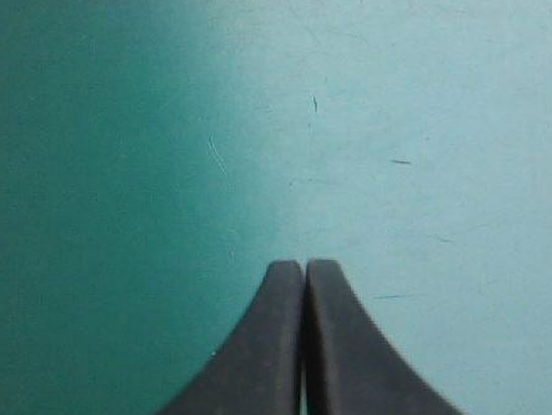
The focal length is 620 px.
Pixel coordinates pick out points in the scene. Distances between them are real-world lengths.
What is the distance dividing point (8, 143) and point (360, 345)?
0.850ft

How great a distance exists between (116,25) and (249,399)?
28.8cm

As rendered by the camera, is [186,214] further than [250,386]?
Yes

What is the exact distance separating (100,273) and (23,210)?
0.161 ft

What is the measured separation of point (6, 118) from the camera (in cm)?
30.6

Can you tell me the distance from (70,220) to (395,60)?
0.565ft

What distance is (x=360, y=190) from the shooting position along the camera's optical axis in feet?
0.91

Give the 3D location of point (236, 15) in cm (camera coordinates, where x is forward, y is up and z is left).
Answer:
(32.2, 10.2, 2.1)

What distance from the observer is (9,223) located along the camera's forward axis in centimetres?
28.4

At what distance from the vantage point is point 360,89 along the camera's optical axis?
0.30 metres

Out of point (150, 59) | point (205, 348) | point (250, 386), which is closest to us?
point (250, 386)

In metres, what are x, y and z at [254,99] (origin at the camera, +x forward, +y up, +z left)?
(0.301, 0.053, 0.011)

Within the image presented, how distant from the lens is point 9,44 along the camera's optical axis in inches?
12.76

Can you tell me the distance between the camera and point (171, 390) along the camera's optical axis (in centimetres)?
25.2

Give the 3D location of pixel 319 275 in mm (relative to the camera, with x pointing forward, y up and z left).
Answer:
(109, -12, -8)

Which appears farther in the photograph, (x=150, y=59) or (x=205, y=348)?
(x=150, y=59)

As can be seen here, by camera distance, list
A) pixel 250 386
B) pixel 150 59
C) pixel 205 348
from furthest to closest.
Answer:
pixel 150 59
pixel 205 348
pixel 250 386

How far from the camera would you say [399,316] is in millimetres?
256

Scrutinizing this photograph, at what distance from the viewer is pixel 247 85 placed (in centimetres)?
30.4

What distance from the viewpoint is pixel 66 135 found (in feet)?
0.98

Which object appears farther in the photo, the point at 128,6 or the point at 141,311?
the point at 128,6

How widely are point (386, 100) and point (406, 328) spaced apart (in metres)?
0.11

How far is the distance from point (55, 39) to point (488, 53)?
0.735 ft
